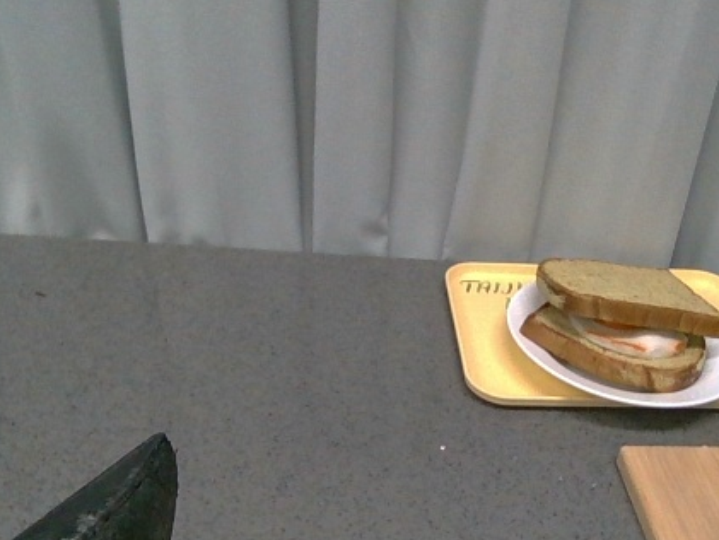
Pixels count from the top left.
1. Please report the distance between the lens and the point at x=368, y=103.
681 mm
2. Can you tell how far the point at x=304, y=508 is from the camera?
435 mm
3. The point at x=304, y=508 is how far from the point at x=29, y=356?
295 mm
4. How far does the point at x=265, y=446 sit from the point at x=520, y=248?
381 mm
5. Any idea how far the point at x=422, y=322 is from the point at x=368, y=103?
219 mm
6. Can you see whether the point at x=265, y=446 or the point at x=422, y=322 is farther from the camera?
the point at x=422, y=322
